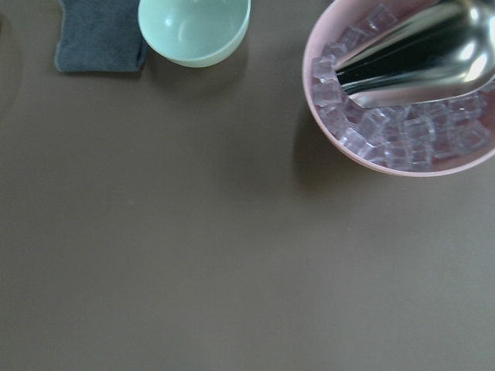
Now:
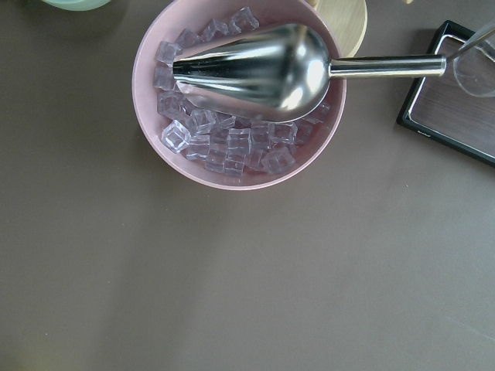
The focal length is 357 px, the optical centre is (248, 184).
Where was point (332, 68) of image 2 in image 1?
out of view
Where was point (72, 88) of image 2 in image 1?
[218, 137]
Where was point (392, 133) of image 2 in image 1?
out of view
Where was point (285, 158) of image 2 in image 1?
[476, 133]
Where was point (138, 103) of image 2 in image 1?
[315, 118]
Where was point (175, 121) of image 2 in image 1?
[350, 129]
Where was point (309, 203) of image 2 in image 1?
out of view
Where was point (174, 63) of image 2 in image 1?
[337, 72]
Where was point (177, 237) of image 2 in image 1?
[366, 253]
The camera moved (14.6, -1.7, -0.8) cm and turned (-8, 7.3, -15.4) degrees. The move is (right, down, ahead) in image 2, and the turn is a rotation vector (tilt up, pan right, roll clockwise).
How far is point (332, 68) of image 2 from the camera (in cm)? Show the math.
In image 1: out of view, so can't triangulate
Estimated depth ≈ 32.3 cm
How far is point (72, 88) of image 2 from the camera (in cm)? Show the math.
In image 1: (218, 137)
Lens distortion: small
Corrected for the turn = (218, 137) rotated by (8, -7.3, 15.4) degrees = (192, 71)
Disparity in x = 192 - 72 = 120 px
Pixels from centre = 192 - 248 = -56 px
Depth = (focal length × move right - pixels from centre × move ahead) / disparity = (357 × 14.6 - (-56) × (-0.8)) / 120 = (5212.2 - 44.8) / 120 = 5167.4 / 120 = 43.1 cm
